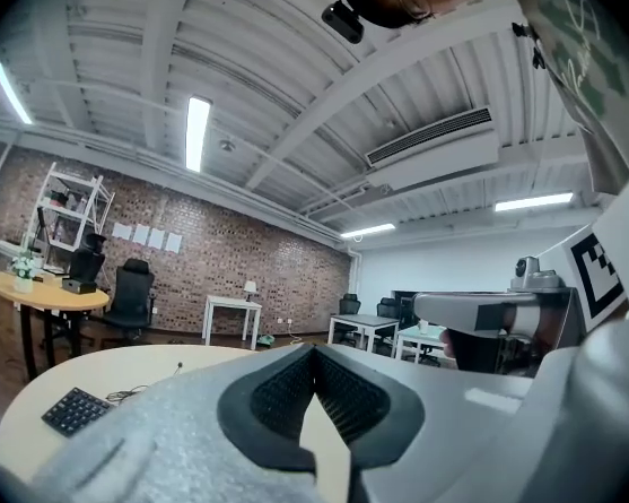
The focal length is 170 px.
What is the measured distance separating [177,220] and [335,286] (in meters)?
3.911

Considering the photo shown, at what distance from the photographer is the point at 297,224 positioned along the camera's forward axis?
12.225 feet

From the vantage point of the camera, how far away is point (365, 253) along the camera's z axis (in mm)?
4761

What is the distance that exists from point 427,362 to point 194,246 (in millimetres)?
4483

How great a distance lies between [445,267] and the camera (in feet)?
10.391

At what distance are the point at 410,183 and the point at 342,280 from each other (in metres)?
3.278

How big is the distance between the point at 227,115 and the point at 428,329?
3.669 meters

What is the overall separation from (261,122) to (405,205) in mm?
2870

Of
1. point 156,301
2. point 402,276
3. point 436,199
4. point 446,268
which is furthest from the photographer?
point 402,276

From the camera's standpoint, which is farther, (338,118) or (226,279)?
(226,279)

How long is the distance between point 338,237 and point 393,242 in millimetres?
1368

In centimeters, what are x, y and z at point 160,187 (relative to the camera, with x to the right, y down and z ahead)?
(-255.2, -111.0, 215.2)

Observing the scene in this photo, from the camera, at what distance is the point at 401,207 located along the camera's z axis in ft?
10.494

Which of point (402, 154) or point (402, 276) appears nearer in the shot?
point (402, 154)

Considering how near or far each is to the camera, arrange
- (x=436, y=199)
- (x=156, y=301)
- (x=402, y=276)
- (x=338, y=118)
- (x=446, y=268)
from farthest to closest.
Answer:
(x=402, y=276), (x=446, y=268), (x=436, y=199), (x=156, y=301), (x=338, y=118)

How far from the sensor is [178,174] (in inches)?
84.25

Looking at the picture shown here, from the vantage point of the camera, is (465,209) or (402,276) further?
(402,276)

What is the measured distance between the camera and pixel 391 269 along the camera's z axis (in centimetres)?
408.1

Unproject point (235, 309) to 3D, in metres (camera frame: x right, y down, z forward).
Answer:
(-1.459, 1.058, 2.841)

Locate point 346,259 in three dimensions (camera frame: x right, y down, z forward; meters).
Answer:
(0.935, 0.229, 4.942)

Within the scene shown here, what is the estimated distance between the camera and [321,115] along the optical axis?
138.2cm

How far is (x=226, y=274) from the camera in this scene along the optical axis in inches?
110.73

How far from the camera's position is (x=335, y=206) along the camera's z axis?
3378mm
